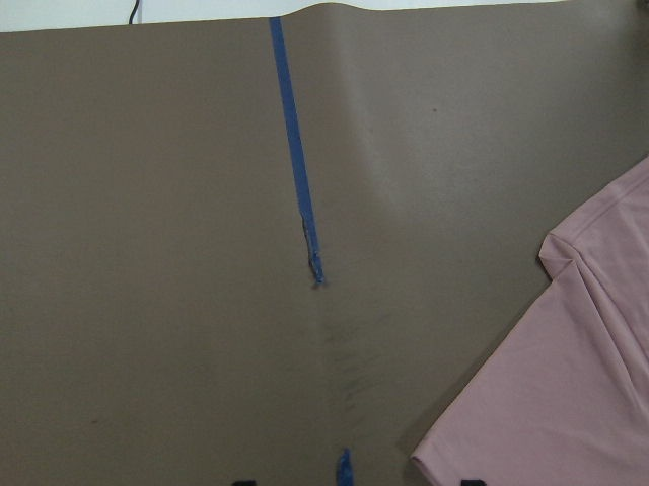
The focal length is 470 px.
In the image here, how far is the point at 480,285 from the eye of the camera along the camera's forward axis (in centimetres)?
33.6

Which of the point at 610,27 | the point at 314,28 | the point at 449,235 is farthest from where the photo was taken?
the point at 610,27

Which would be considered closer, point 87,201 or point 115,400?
point 115,400

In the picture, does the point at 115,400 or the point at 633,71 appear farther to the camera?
the point at 633,71

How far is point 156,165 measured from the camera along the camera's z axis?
352 mm

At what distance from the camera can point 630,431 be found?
303 millimetres

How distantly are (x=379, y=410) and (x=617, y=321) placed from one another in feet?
0.596

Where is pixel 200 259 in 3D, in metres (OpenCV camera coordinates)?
(-0.086, 0.010, 0.326)

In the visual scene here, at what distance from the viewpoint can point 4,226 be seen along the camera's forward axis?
0.324 meters

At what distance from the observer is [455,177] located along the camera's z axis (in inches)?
14.51

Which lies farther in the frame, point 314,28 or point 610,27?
point 610,27

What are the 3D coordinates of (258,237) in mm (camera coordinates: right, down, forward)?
(-48, -6, 336)

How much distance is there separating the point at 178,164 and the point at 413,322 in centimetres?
20.6

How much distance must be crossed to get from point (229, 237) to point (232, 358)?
0.280ft

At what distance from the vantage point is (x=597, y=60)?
430 millimetres

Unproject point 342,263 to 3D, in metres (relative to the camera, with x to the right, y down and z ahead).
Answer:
(0.012, 0.013, 0.333)

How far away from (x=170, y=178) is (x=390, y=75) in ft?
0.666

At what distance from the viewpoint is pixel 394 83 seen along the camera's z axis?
1.313 feet

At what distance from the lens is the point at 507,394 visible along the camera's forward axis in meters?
0.306

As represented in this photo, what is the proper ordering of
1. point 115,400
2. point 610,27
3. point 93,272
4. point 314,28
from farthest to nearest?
point 610,27 → point 314,28 → point 93,272 → point 115,400

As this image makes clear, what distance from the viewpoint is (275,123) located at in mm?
375

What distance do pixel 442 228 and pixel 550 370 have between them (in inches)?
4.74

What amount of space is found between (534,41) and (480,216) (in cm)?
19.8
